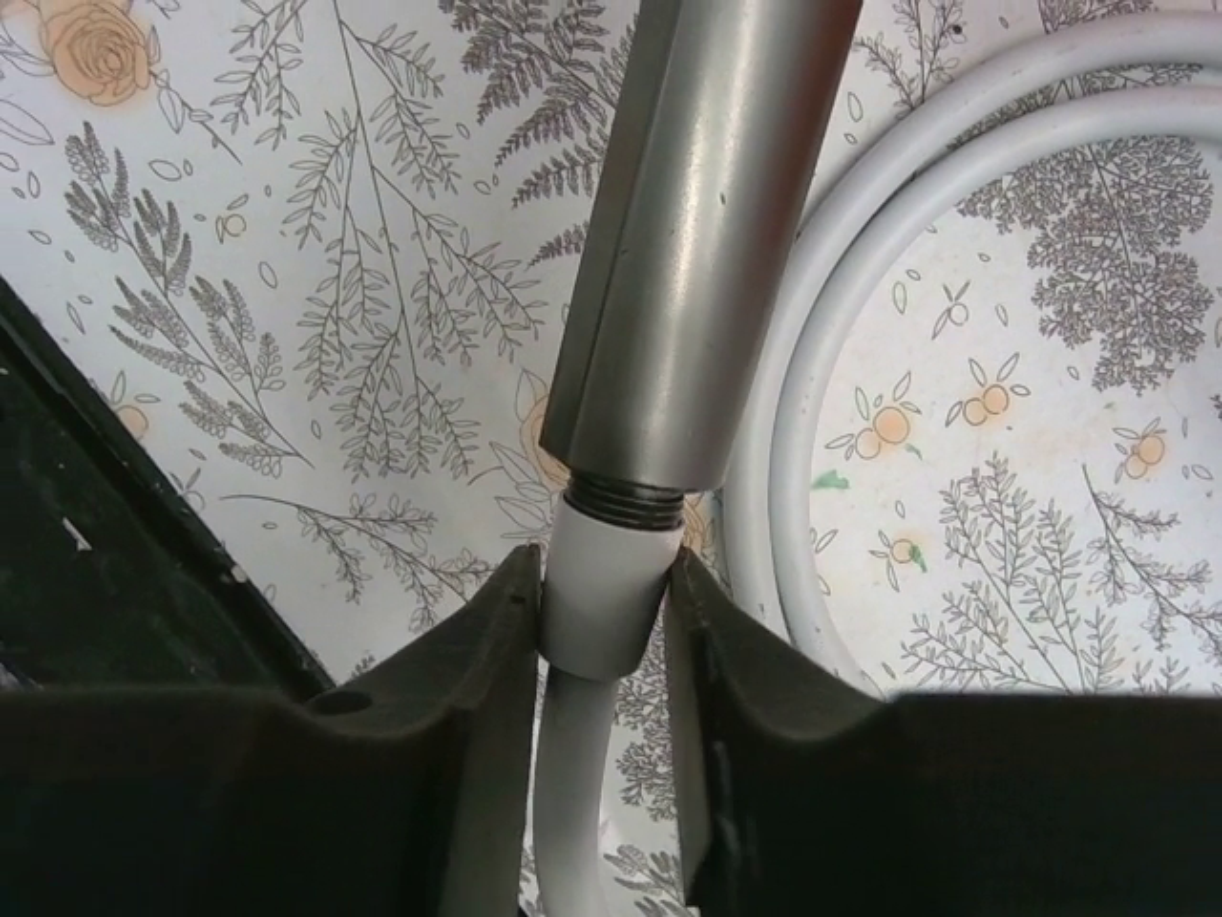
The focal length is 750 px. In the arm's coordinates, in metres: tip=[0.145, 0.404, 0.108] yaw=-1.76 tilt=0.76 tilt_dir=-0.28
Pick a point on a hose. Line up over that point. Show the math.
Hose: at (867, 220)
Going straight down, the gripper lands at: (604, 563)
Error right in the image: about 0.085 m
Error up in the image: about 0.084 m
Image right, in the arm's axes = (cos(yaw), sin(yaw)) = (cos(-1.76), sin(-1.76)) = (-0.188, -0.982)
Image up, in the arm's axes = (-sin(yaw), cos(yaw)) = (0.982, -0.188)
Move = error right * image right + error up * image up = 0.085 * (-0.188, -0.982) + 0.084 * (0.982, -0.188) = (0.067, -0.099) m
Goal = tip + move = (0.145, 0.404) + (0.067, -0.099) = (0.212, 0.305) m
Distance to move = sqrt(0.067^2 + (-0.099)^2) = 0.120 m
Lined up before the move (within 0.02 m)? 0.120 >= 0.02, so no
